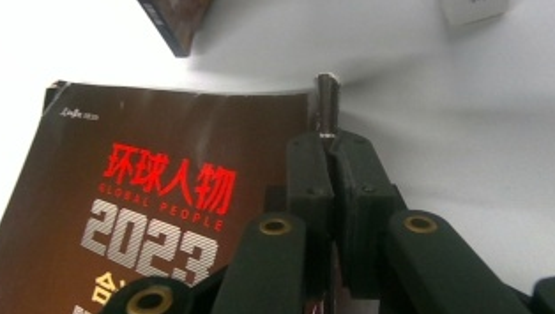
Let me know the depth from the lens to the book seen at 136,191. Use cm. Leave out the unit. 16.9
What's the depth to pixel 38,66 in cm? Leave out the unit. 25.8
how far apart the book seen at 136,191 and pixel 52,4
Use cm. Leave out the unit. 18.8
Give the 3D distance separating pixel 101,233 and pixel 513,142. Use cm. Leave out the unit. 16.4
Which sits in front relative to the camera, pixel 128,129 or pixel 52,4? pixel 128,129
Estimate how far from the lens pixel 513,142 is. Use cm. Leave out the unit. 10.1
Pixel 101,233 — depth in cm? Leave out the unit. 17.4
